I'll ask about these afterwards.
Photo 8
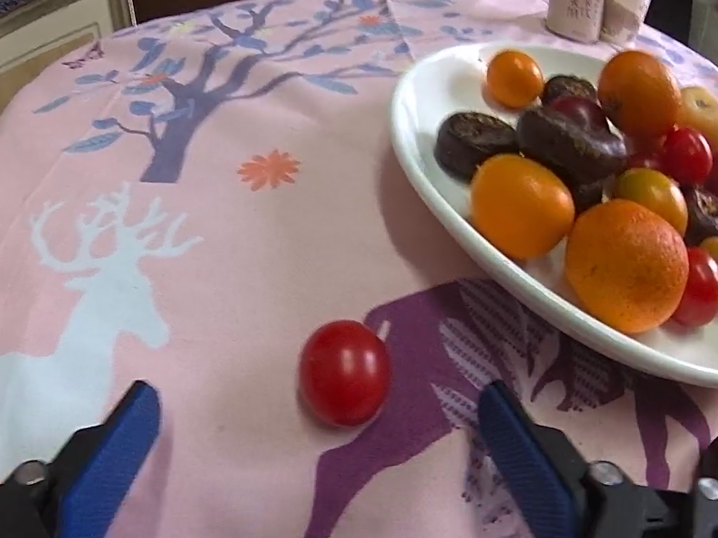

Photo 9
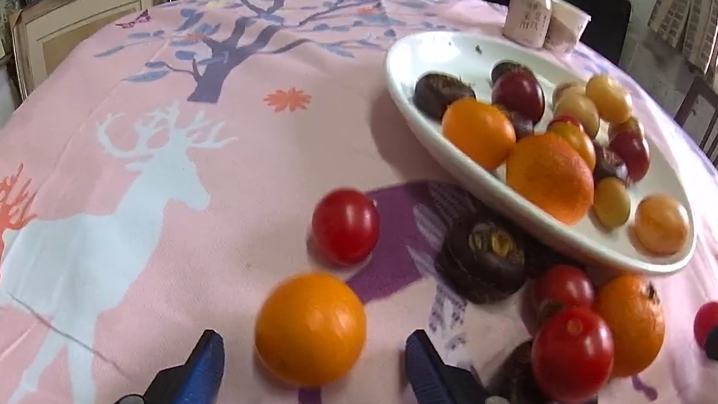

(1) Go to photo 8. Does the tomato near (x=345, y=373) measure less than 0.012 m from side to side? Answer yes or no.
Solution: no
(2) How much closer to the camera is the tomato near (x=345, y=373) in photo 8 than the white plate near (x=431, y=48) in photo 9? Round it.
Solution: 0.12 m
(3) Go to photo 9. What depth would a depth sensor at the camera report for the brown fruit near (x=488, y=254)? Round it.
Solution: 0.13 m
